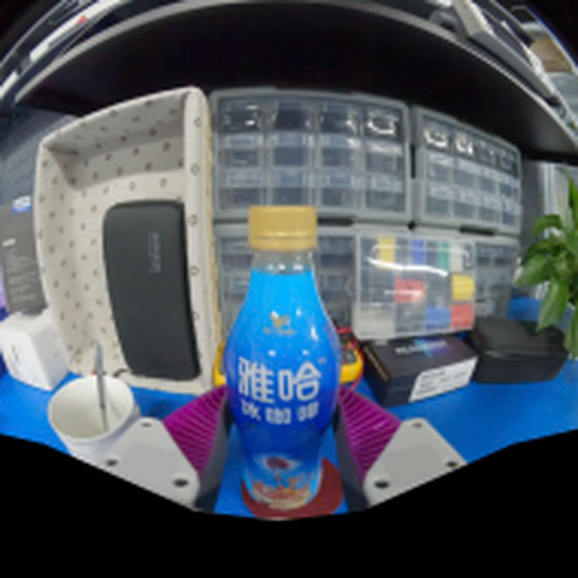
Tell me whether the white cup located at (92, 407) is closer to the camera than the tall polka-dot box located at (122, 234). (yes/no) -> Yes
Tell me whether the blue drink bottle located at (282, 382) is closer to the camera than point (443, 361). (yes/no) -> Yes
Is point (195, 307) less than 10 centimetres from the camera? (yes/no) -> No
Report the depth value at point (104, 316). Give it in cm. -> Roughly 34.9 centimetres
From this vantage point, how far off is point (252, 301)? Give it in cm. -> Roughly 10.7 centimetres
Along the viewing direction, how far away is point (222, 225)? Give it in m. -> Roughly 0.330 metres
